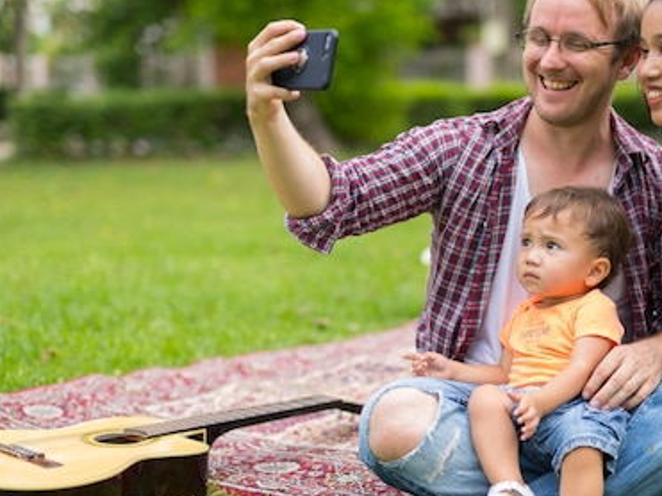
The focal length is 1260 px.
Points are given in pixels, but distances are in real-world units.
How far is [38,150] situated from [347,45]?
4.88 m

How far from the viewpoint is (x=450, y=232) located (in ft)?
10.7

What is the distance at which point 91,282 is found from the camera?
21.9 feet

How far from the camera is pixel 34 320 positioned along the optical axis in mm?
5533

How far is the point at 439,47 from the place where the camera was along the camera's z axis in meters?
39.2

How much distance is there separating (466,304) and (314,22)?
51.3 ft

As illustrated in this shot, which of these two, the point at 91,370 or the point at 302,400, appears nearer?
the point at 302,400

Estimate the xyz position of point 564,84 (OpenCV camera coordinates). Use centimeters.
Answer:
(58, -41, 314)

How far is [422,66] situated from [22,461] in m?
29.2

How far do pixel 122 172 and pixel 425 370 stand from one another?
13.6 m

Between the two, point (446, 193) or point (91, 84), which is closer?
point (446, 193)

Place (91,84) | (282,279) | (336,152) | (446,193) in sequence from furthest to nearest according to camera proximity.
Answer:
(91,84), (336,152), (282,279), (446,193)

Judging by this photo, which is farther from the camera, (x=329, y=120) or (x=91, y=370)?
(x=329, y=120)

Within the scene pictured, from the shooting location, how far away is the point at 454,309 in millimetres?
3244

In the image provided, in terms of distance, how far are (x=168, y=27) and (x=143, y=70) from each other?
178 cm

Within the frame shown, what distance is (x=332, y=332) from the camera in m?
5.68

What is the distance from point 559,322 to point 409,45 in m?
17.6

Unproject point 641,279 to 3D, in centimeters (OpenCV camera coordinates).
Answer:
(81, 8, 325)

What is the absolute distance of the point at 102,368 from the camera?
4768 mm

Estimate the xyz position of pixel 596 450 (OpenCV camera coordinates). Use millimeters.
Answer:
(577, 440, 2706)

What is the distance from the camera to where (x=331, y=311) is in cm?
620

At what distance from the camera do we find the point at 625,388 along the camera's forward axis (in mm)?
2853

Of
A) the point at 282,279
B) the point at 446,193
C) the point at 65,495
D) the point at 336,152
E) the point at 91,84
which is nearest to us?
the point at 65,495
